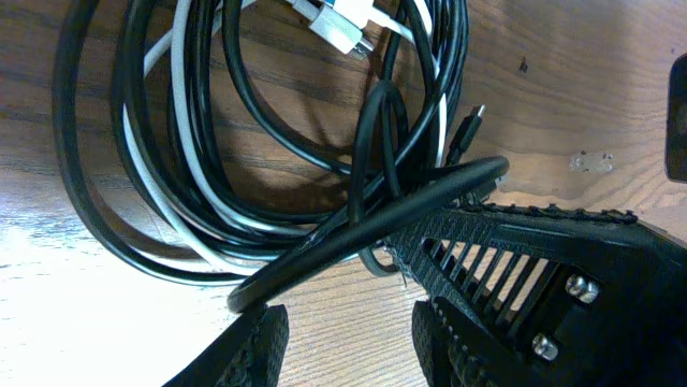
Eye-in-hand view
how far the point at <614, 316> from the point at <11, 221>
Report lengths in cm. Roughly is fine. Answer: 16 cm
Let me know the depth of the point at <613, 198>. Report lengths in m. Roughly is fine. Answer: 0.34 m
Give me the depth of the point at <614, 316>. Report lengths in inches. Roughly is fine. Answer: 3 in
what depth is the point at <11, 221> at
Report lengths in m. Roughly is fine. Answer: 0.09 m
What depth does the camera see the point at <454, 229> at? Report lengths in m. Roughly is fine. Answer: 0.11 m
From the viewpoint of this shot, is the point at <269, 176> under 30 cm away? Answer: yep
